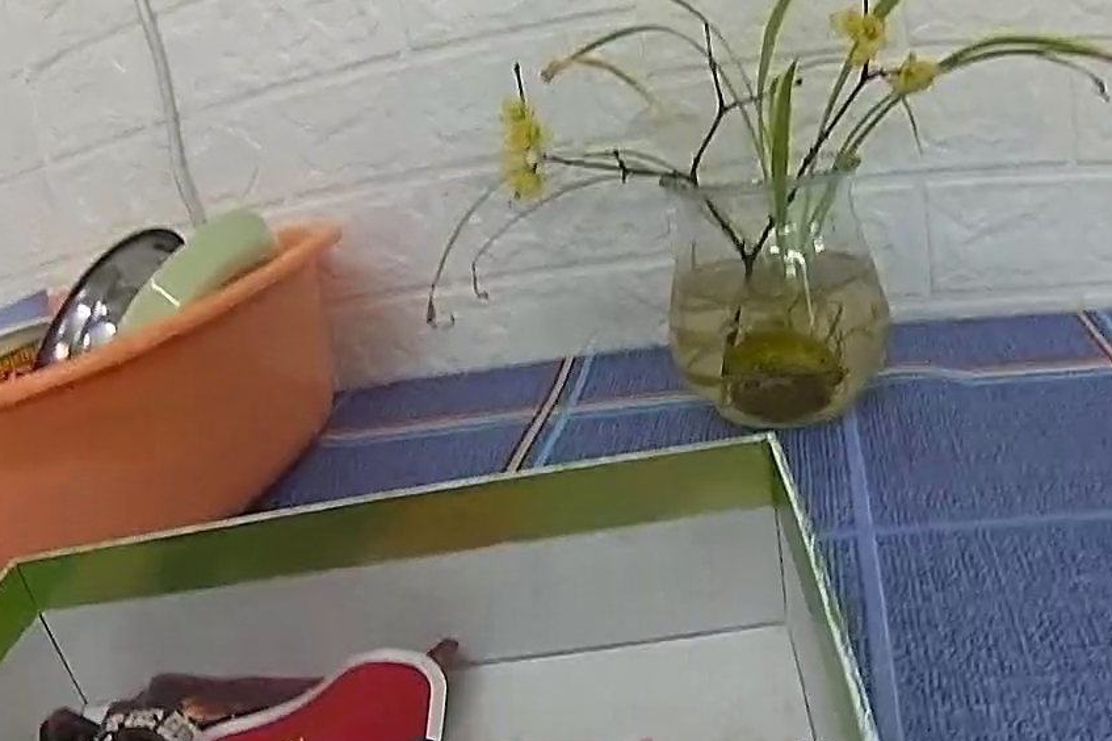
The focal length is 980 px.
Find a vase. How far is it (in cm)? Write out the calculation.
Pixel: (780, 318)
Edge pixels: (769, 185), (787, 427)
Size in pixels = sqrt((787 - 769)^2 + (427 - 185)^2) = 243 px
True size ≈ 11.5 cm
Depth = focal length * true size / size in pixels = 980 * 11.5 / 243 = 46.4 cm
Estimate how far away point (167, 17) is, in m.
0.538
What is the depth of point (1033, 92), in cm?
49.2
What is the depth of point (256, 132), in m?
0.572
